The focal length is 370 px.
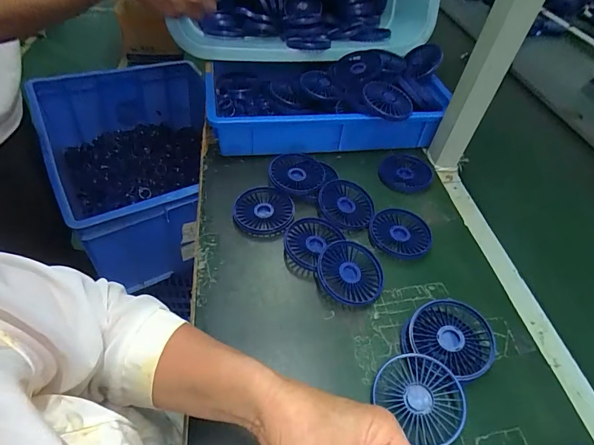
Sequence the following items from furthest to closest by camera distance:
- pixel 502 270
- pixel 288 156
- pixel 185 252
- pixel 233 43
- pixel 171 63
1. pixel 171 63
2. pixel 185 252
3. pixel 233 43
4. pixel 288 156
5. pixel 502 270

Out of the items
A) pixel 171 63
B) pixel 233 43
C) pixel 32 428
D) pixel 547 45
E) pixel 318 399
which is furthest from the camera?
pixel 547 45

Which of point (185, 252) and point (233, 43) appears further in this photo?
point (185, 252)

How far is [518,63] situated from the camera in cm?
133.9

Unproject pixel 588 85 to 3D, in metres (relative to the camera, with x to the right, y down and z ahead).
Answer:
(0.846, -0.397, 1.077)

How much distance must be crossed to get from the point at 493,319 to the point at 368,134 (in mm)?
345

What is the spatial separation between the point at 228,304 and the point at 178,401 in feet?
0.543

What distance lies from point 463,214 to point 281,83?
392 millimetres

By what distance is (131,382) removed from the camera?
11.93 inches

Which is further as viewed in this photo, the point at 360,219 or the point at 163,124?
the point at 163,124

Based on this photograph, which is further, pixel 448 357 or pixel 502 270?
pixel 502 270

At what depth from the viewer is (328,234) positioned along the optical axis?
0.520m

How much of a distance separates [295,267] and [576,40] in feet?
4.609

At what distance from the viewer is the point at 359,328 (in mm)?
435

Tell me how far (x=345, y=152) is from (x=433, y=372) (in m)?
0.399

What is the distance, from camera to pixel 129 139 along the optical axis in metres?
0.995

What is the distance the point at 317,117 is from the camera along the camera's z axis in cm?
58.5

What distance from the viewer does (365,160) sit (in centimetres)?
64.6

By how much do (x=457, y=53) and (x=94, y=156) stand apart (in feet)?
3.170

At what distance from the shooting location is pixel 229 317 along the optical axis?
1.442 ft

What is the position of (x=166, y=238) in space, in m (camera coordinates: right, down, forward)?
(-0.253, 0.030, 0.722)

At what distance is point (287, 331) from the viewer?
43.3 cm

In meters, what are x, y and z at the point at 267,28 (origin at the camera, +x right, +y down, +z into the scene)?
(-0.065, -0.430, 0.820)
